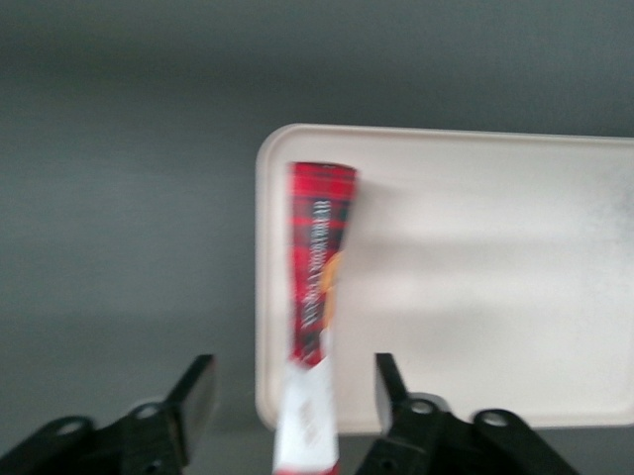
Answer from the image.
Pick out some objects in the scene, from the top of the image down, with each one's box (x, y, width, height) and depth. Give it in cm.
- white plastic tray: [257, 125, 377, 308], 34.6 cm
- red plaid snack packet: [273, 162, 84, 313], 22.2 cm

